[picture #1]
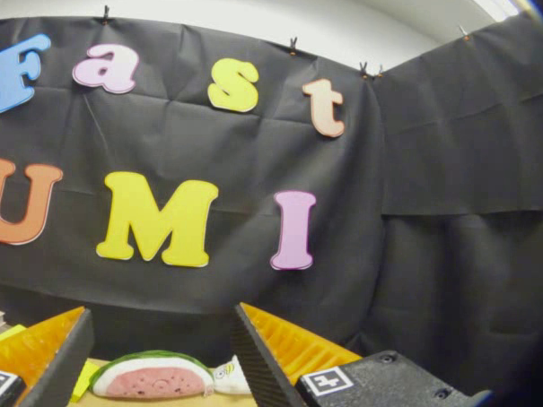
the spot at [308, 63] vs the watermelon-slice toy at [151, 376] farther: the spot at [308, 63]
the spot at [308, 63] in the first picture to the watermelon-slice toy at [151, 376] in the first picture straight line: 143 centimetres
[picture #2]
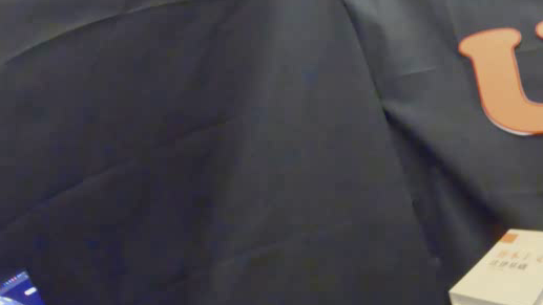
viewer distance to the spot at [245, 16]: 85 centimetres
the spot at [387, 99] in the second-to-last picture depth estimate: 120 centimetres
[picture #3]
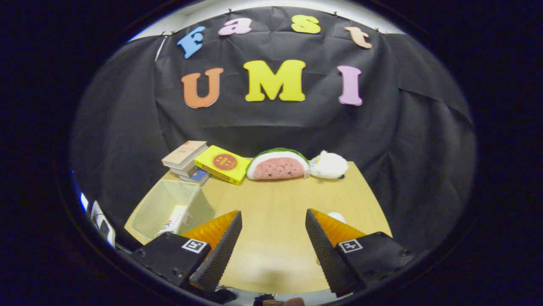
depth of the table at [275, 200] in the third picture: 52 centimetres
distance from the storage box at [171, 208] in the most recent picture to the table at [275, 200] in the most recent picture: 46 centimetres
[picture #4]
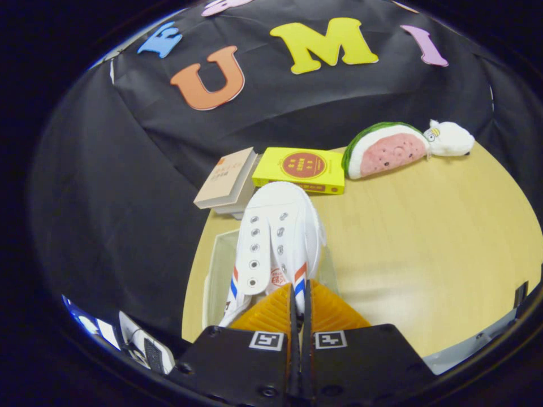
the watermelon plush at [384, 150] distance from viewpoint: 40 centimetres
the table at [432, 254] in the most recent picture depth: 25 centimetres
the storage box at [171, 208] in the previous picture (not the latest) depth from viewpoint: 41 centimetres
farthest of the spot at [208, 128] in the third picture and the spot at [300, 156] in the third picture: the spot at [208, 128] in the third picture
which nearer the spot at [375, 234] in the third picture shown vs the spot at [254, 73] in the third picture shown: the spot at [375, 234] in the third picture shown
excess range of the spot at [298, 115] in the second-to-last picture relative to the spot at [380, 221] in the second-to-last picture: 43 centimetres
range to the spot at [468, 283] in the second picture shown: 48 centimetres
